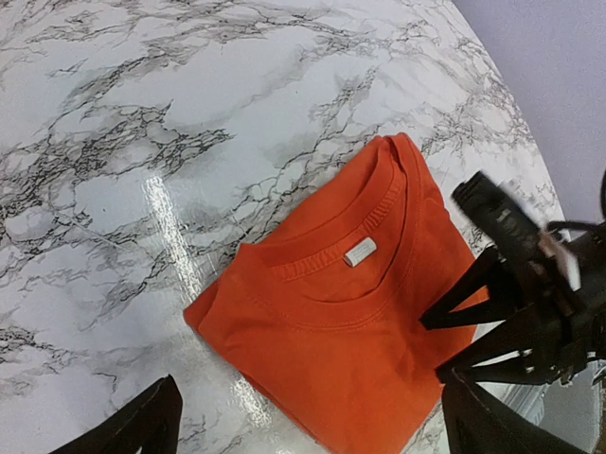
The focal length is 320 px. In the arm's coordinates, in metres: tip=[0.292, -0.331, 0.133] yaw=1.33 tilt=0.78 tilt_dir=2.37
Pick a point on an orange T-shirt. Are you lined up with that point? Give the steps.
Orange T-shirt: pixel (325, 335)
Where the gripper would land if it went straight down: (238, 354)
Error right in the image ~ 0.059 m
Error up in the image ~ 0.010 m
Image right, in the arm's axes = (cos(yaw), sin(yaw)) = (cos(1.33), sin(1.33)) = (0.238, 0.971)
Image up, in the arm's axes = (-sin(yaw), cos(yaw)) = (-0.971, 0.238)
Move = error right * image right + error up * image up = 0.059 * (0.238, 0.971) + 0.010 * (-0.971, 0.238) = (0.004, 0.060) m
New position = tip + move = (0.292, -0.331) + (0.004, 0.060) = (0.296, -0.271) m
Length of the move = sqrt(0.004**2 + 0.060**2) = 0.060 m
Lined up (within 0.02 m)? 0.060 >= 0.02, so no
